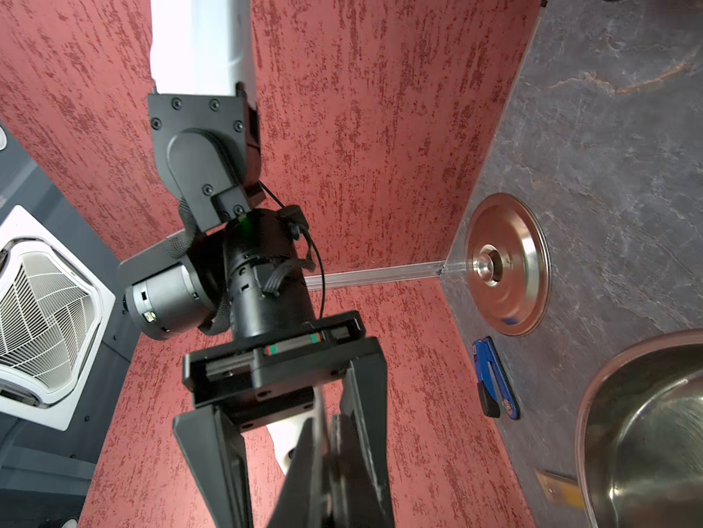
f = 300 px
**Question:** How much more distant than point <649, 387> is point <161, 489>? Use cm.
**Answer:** 37.6 centimetres

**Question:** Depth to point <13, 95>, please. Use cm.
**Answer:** 46.7 centimetres

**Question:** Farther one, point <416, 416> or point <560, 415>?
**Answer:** point <416, 416>

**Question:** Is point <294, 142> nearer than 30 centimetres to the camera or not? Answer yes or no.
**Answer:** no

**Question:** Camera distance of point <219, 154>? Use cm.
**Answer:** 16.6 centimetres

